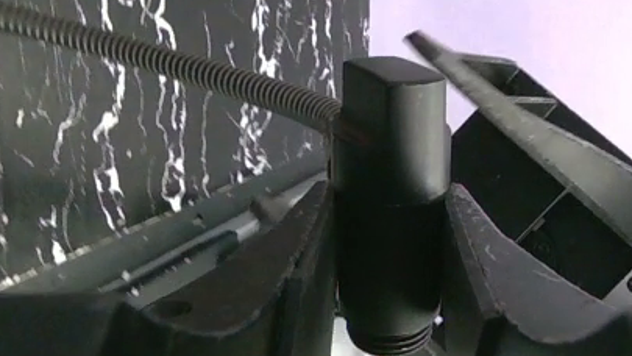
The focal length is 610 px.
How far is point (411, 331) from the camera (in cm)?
13.2
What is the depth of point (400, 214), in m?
0.123
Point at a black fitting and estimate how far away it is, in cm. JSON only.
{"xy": [387, 174], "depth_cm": 12.1}
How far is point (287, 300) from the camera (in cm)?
7.7
